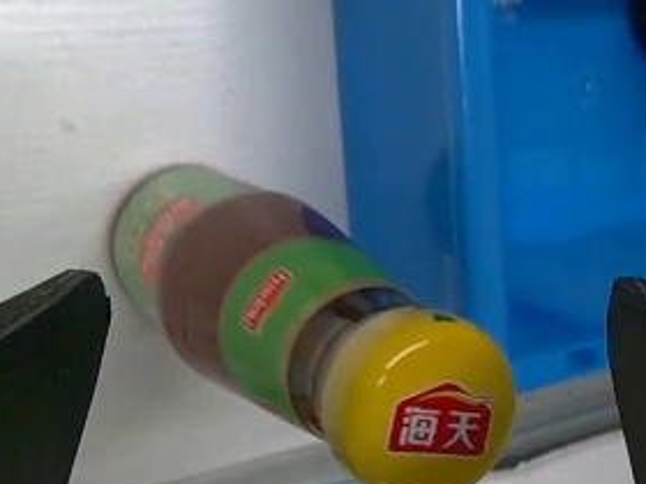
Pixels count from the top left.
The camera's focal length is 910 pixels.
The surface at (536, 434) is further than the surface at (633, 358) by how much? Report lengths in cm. 26.7 centimetres
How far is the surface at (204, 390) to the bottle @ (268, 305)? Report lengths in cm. 16.1 centimetres
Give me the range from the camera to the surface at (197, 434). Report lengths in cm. 34.1 centimetres
